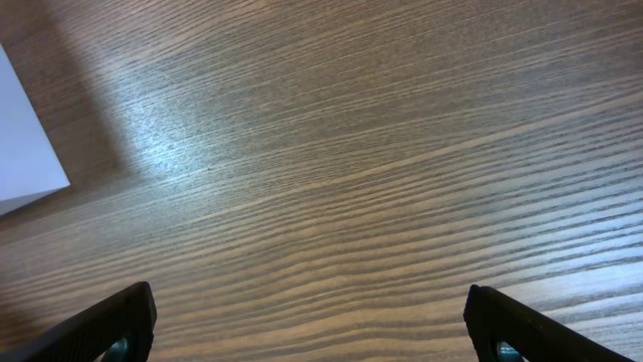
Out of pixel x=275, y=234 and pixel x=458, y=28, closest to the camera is pixel x=458, y=28.
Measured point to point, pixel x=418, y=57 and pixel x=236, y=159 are 14 centimetres apart.
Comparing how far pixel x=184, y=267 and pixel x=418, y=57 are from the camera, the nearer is pixel x=418, y=57.
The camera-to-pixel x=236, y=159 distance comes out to 24 centimetres.
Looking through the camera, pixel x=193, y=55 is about 23 centimetres away.
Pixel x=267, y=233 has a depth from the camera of 25 centimetres.
